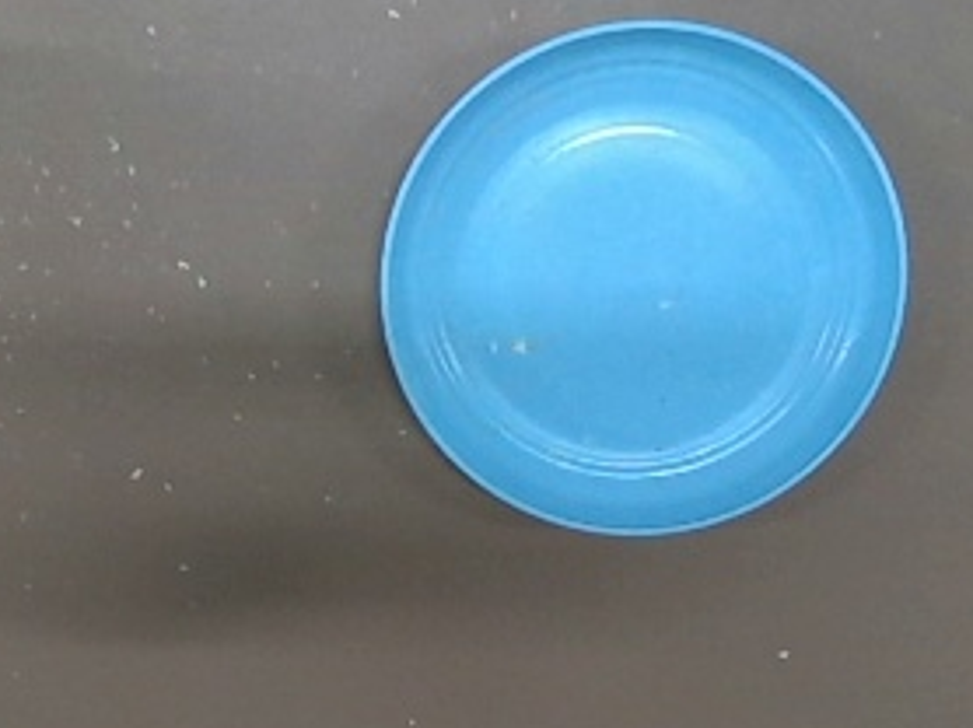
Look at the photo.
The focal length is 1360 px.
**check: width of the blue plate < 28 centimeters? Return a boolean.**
true

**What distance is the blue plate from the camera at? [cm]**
about 53.1 centimeters

